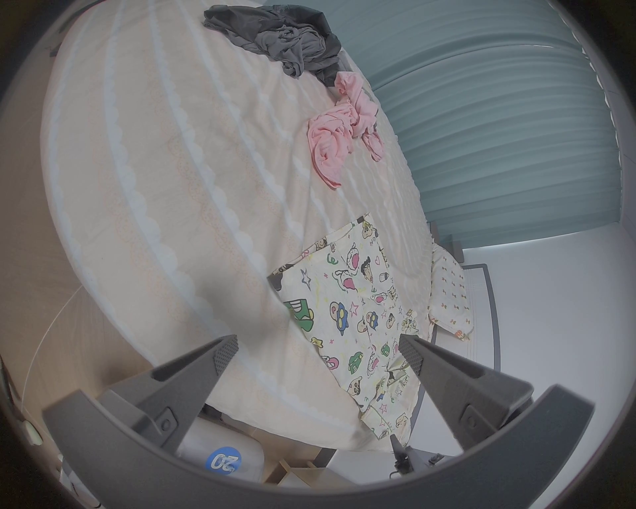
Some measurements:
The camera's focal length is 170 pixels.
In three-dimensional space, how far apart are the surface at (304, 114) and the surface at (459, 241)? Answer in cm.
192.6

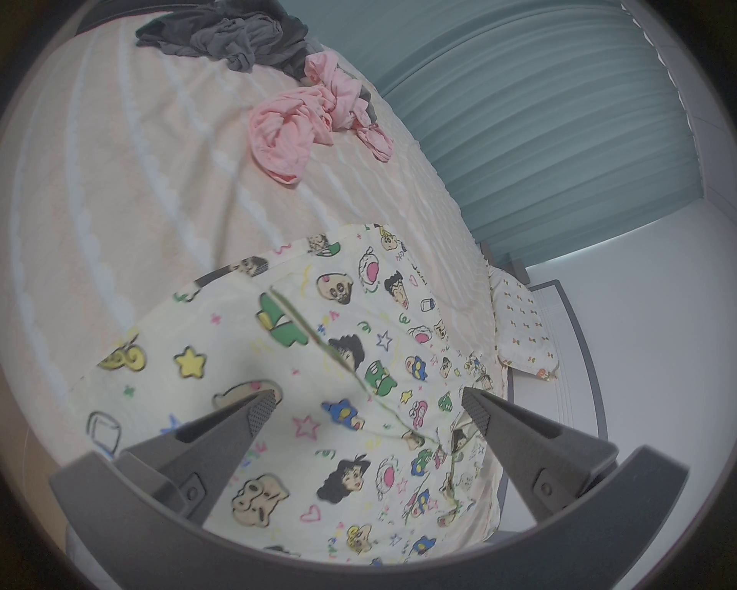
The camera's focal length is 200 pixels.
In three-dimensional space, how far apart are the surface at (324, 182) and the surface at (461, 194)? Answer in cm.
135.8

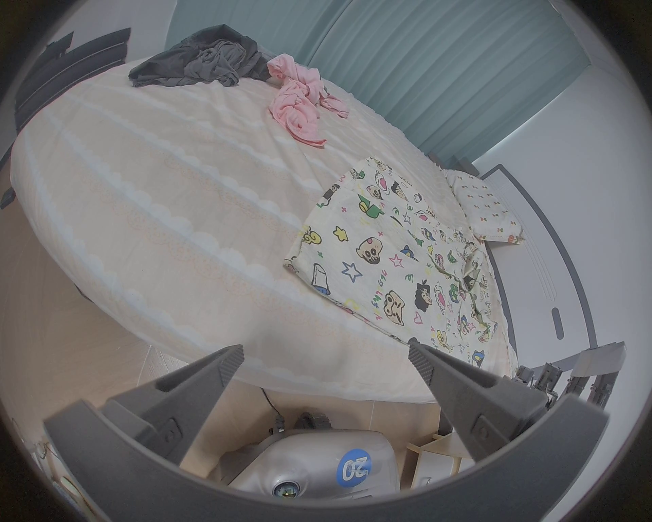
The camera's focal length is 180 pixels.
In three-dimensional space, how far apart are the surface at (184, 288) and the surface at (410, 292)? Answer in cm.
28.0

